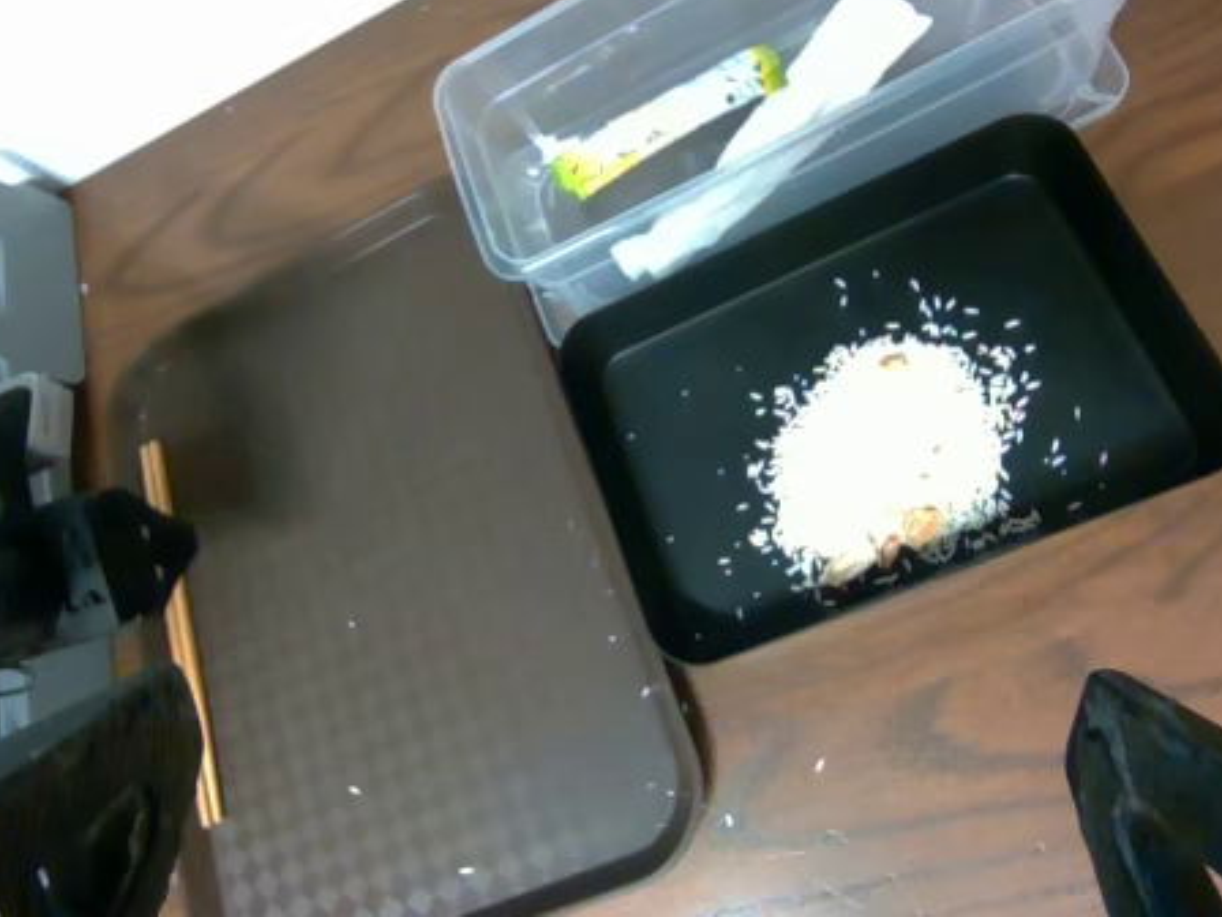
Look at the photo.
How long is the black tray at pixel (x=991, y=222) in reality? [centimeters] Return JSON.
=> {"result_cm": 28.0}
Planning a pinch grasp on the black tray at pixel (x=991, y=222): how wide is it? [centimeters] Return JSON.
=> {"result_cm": 19.0}
